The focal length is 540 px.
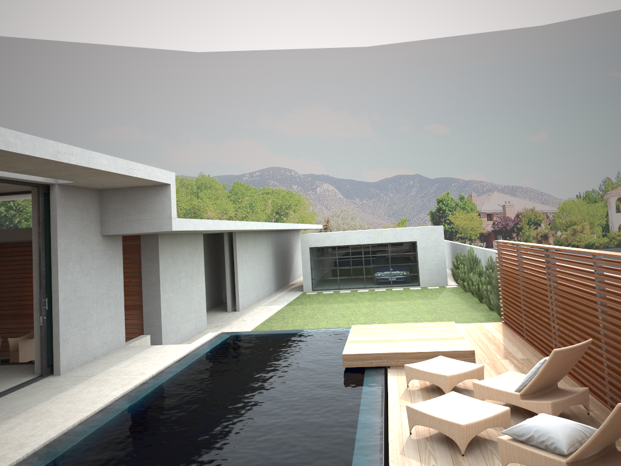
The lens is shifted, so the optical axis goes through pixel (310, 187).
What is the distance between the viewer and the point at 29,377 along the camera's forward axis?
29.4 feet

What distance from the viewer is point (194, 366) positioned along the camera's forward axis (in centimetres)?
919

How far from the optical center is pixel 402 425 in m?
5.86

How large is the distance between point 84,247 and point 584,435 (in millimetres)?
8675

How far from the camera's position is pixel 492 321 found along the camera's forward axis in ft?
49.1

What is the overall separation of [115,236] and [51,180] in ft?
7.82

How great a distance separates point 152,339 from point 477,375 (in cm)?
883

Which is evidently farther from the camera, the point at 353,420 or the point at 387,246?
the point at 387,246

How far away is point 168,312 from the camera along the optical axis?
1364 centimetres

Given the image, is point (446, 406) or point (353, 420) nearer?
point (446, 406)

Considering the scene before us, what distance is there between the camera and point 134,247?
45.0 feet

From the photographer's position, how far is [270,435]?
5.81 meters

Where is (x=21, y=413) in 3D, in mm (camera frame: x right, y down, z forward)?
(-3832, 2989, 7106)

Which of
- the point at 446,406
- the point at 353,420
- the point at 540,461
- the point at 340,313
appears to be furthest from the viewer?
the point at 340,313

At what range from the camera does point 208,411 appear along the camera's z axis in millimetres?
6756

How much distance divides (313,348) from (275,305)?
37.6 ft

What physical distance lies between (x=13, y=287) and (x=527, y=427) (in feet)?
44.9

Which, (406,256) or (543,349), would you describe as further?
(406,256)

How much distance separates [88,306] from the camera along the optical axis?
397 inches

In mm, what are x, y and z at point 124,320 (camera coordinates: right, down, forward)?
(-3954, 2799, 11362)

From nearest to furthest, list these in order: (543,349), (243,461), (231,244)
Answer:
(243,461), (543,349), (231,244)

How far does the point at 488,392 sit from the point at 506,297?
504 centimetres

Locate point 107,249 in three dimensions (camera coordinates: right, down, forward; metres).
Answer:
(-4.13, 1.24, 10.91)
